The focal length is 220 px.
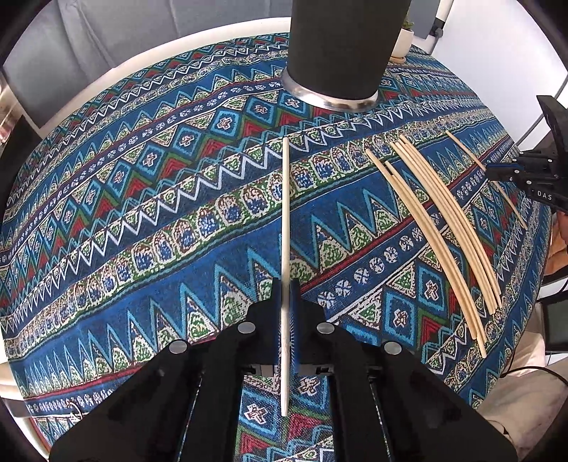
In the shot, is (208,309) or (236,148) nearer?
(208,309)

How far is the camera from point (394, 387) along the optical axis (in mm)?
47

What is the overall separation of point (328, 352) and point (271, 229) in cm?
9.1

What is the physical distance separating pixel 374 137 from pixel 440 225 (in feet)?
0.33

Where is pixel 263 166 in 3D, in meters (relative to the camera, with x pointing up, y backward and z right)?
(0.050, -0.162, -0.015)

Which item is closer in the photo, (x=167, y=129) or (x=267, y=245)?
(x=267, y=245)

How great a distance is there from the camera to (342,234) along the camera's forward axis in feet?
0.48

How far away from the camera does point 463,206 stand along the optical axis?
0.16 meters

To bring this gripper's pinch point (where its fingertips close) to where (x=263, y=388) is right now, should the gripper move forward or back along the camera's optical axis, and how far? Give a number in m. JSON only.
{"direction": "back", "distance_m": 0.023}

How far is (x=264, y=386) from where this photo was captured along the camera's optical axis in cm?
10.8

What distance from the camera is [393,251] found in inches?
5.63

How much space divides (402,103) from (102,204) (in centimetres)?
34.1

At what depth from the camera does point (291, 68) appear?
18.2 centimetres

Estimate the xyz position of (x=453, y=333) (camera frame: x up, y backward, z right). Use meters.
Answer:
(-0.081, -0.120, 0.135)

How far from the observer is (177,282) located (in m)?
0.13

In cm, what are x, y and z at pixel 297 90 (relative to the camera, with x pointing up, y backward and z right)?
(14.5, -19.3, 1.5)

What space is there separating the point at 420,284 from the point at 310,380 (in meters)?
0.10

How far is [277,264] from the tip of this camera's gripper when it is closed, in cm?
1.5

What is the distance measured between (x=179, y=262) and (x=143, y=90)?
253 millimetres

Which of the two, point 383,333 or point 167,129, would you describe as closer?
point 383,333

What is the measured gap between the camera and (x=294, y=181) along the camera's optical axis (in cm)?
15.7

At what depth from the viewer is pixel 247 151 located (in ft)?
0.54

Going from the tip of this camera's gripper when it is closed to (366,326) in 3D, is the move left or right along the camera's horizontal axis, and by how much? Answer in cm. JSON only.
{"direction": "right", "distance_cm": 5.4}

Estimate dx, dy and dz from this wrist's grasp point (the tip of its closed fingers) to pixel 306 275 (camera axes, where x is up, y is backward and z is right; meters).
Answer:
(0.007, -0.005, 0.015)

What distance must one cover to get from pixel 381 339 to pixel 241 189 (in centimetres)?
14.2

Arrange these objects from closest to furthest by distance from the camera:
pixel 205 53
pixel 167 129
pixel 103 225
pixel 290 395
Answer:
1. pixel 290 395
2. pixel 103 225
3. pixel 167 129
4. pixel 205 53

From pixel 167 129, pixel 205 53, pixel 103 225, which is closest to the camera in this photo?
pixel 103 225
